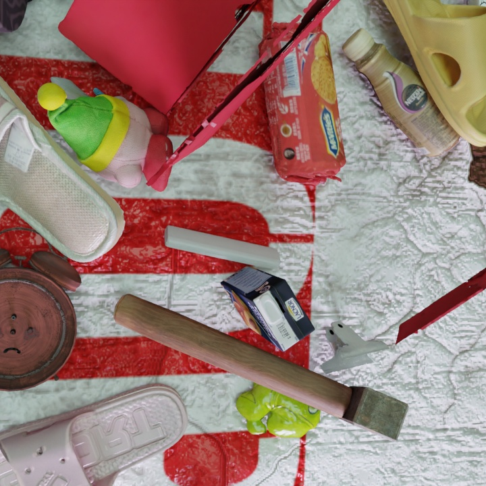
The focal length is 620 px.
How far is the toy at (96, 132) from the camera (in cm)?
60.1
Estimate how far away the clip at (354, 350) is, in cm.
70.8
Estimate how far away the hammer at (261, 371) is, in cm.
64.1
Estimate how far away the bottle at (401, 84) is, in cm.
69.9
